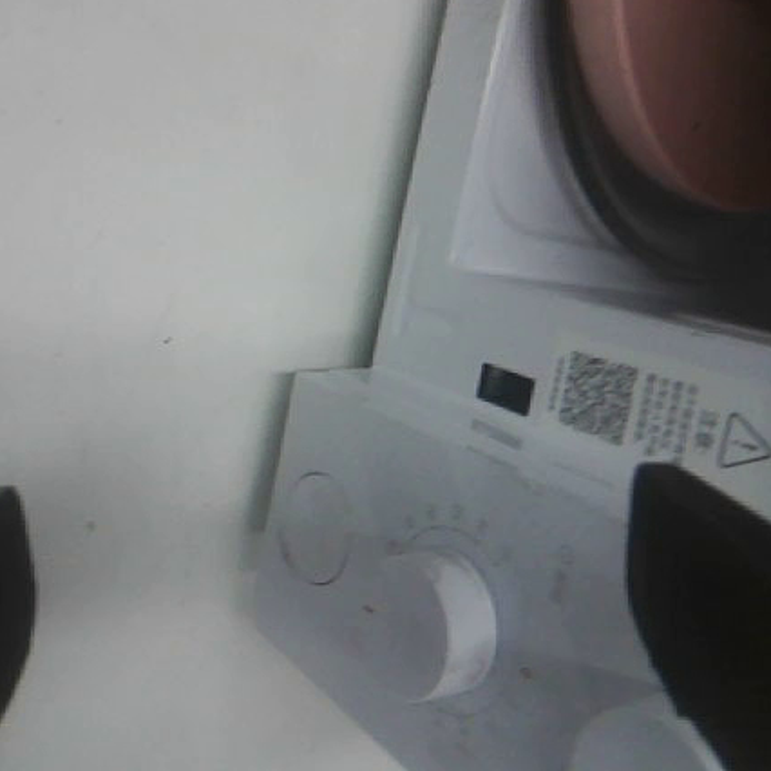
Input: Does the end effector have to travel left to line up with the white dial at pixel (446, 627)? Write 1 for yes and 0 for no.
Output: 0
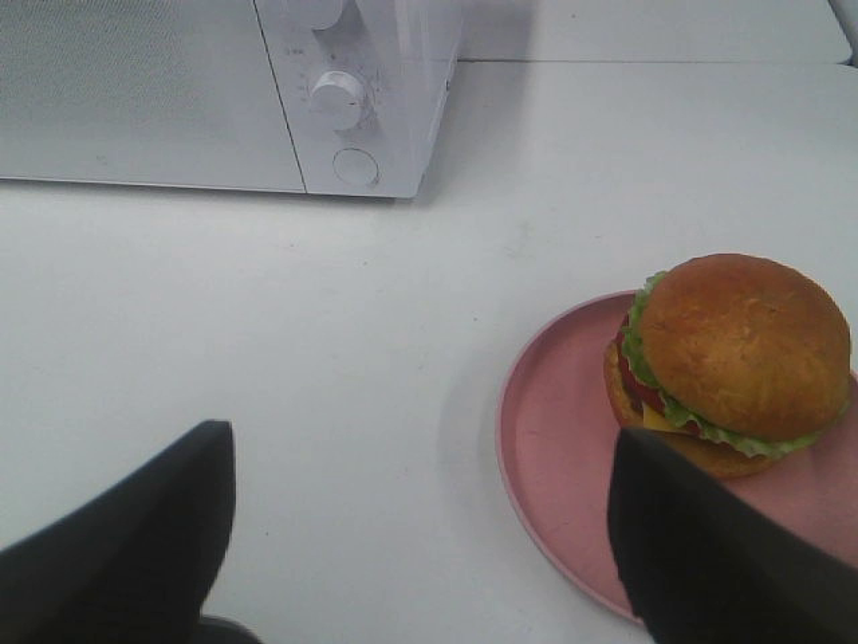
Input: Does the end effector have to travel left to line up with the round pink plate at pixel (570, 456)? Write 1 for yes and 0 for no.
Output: 0
